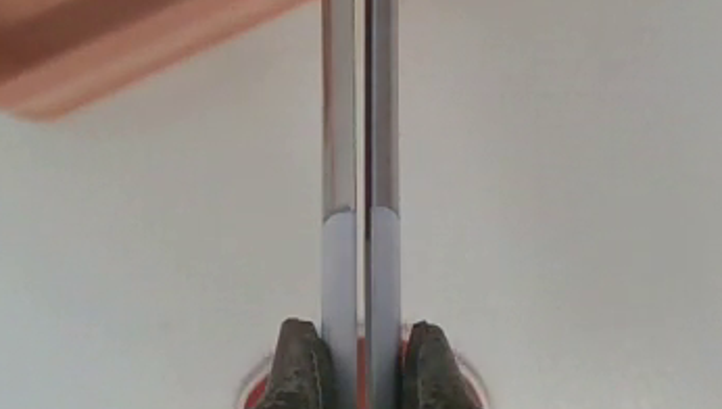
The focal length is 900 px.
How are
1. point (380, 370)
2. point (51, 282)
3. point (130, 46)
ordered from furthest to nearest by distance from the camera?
point (51, 282) > point (130, 46) > point (380, 370)

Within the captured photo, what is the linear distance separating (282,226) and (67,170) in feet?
0.238

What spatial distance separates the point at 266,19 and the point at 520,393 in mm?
149

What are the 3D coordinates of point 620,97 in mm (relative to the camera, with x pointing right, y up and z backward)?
(82, 34, -283)

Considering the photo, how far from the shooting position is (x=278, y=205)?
29.6 cm

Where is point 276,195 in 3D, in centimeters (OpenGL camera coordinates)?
(-2.7, 0.3, -29.5)

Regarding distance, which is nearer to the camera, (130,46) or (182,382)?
(130,46)

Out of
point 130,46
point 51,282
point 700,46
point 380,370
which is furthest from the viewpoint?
point 51,282

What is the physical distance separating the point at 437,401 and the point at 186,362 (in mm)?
216

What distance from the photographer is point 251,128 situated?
0.292m

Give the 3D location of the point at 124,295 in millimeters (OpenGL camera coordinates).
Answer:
(-79, -31, -304)

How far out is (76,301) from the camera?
0.305 metres

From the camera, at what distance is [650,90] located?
0.927 ft

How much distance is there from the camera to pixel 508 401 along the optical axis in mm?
303

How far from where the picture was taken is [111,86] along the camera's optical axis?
289 millimetres

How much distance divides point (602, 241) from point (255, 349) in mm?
121

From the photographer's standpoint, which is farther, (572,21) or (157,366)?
(157,366)

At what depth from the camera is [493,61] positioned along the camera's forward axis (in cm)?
28.4

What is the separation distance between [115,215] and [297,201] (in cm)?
6.0

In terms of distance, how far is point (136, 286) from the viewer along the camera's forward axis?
0.303 m

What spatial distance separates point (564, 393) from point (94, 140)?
0.177 m

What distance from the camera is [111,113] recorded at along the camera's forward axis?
293mm
